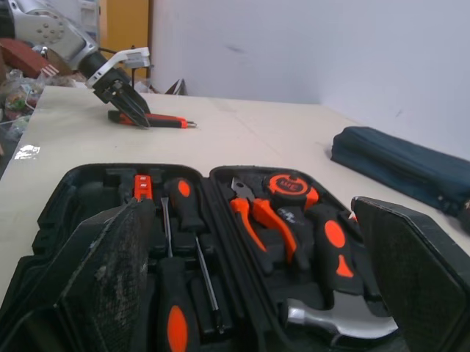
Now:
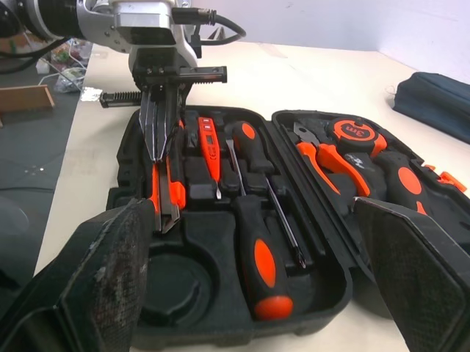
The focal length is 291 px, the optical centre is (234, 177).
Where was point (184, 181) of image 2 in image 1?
hidden
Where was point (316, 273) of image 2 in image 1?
[236, 339]
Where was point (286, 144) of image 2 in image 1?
[220, 201]
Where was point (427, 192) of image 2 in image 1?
[350, 244]
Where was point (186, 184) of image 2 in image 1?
hidden
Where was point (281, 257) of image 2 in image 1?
[197, 324]
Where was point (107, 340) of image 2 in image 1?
on the gripper
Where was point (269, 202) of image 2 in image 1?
[196, 261]
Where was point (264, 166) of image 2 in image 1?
[195, 225]
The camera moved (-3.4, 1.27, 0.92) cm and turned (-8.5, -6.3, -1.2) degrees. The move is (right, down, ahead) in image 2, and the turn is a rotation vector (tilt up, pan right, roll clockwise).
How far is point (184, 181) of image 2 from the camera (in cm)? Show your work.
Same point in image 1: hidden, so can't triangulate
Depth ~ 23.4 cm
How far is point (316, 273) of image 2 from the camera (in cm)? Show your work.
Same point in image 1: (236, 339)
Lens distortion: small
Without the rotation = (236, 339) rotated by (8.5, 6.3, 1.2) degrees = (264, 287)
Shift in x = 264 - 316 = -52 px
Pixels from centre = 264 - 234 = 30 px
Depth = (focal length * move right - pixels from centre * move ahead) / shift = (291 * (-3.4) - 30 * 0.92) / (-52) = (-989.4 - 27.6) / (-52) = -1017 / (-52) = 19.6 cm
